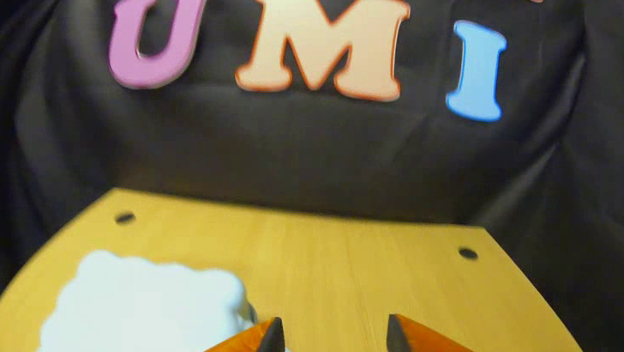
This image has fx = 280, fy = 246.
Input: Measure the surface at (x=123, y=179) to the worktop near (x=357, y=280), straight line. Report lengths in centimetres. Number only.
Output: 69.8
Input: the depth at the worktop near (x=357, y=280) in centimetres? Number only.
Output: 47.6
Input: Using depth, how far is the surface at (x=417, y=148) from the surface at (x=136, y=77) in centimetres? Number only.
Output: 68.0
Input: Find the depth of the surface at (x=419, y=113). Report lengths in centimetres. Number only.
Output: 54.8
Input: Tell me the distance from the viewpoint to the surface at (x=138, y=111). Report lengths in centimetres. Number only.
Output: 55.3
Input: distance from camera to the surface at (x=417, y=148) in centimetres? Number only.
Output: 57.9
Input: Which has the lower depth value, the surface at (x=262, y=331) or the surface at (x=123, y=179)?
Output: surface at (x=262, y=331)
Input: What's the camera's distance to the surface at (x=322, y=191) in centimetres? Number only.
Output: 63.4
